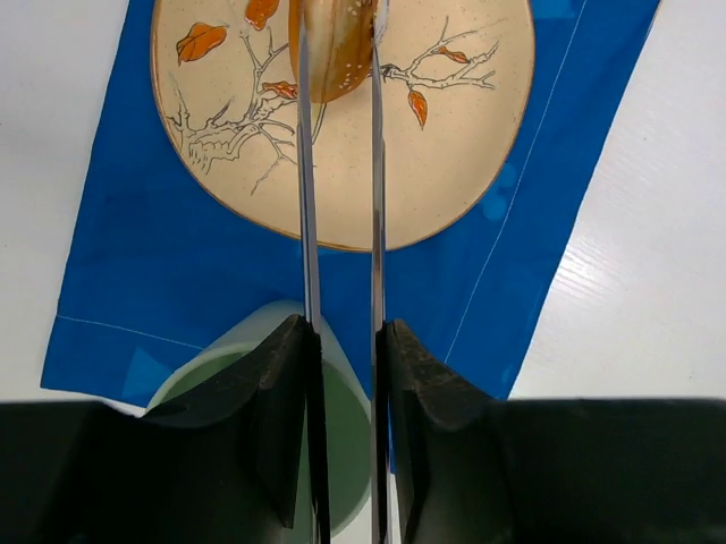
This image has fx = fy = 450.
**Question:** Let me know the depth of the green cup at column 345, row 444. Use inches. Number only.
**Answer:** 6.5

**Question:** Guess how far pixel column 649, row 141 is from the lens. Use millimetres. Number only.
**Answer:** 285

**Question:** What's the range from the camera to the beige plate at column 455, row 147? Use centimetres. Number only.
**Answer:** 25.8

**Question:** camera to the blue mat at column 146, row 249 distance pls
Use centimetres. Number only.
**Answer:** 26.3

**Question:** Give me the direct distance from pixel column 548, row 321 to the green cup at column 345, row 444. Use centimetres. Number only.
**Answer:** 19.2

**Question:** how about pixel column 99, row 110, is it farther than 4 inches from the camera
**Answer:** Yes

